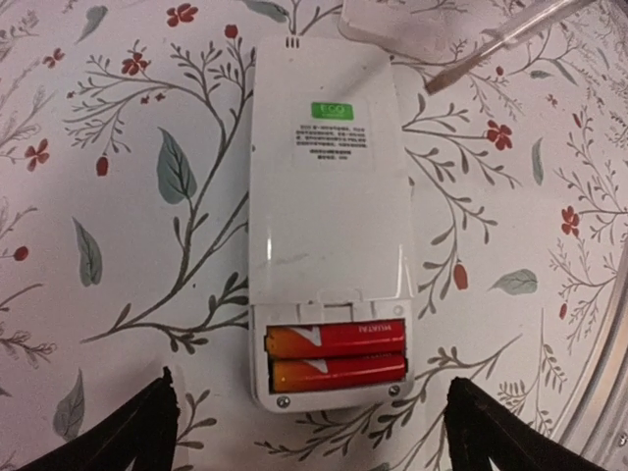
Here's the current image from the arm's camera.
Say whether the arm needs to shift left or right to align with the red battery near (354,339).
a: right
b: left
a
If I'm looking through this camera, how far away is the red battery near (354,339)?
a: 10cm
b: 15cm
a
